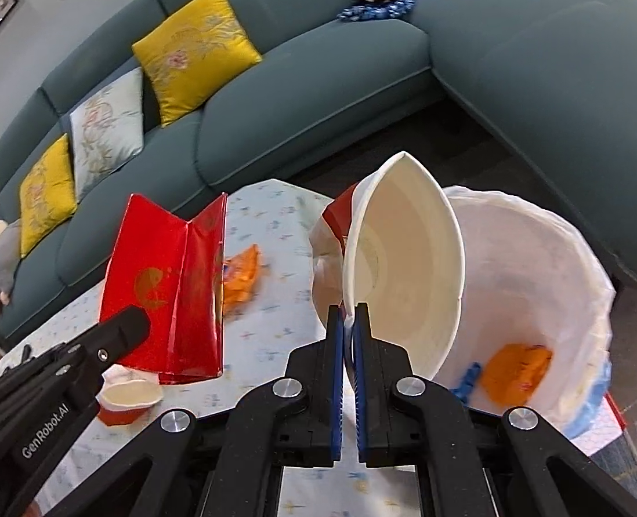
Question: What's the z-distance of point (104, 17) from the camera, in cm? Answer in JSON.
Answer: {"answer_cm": 111.0}

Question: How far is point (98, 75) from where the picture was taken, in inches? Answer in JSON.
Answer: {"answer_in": 47.1}

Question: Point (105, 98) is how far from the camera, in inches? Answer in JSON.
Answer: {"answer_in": 43.7}

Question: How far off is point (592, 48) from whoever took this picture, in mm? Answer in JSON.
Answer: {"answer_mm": 419}

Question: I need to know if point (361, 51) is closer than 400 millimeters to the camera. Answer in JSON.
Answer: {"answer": false}

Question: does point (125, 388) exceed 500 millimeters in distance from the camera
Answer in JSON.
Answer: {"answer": false}

